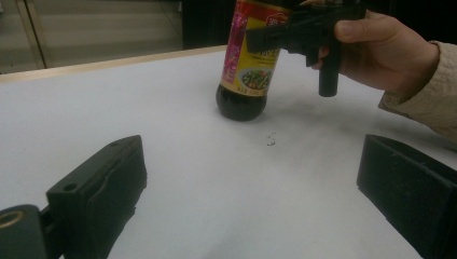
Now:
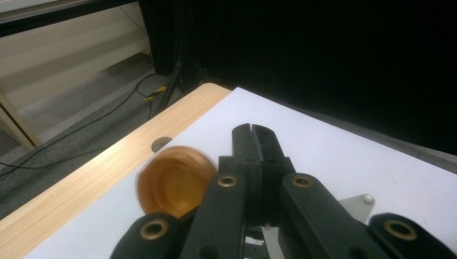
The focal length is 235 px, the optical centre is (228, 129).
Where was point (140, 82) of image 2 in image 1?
hidden
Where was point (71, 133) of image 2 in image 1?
hidden
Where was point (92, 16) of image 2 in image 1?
[139, 17]
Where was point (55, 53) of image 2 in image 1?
[102, 38]
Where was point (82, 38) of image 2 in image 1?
[127, 32]
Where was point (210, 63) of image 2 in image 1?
hidden
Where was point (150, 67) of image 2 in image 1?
hidden
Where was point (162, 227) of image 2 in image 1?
on the gripper
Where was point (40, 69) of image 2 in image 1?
[86, 49]
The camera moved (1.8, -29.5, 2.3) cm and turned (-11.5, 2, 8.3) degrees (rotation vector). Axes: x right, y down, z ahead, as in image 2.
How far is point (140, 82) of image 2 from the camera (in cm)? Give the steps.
Same point in image 1: hidden, so can't triangulate
Depth by eye ≈ 182.1 cm
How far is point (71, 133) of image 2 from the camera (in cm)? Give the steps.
Same point in image 1: hidden, so can't triangulate
Depth by eye ≈ 141.6 cm
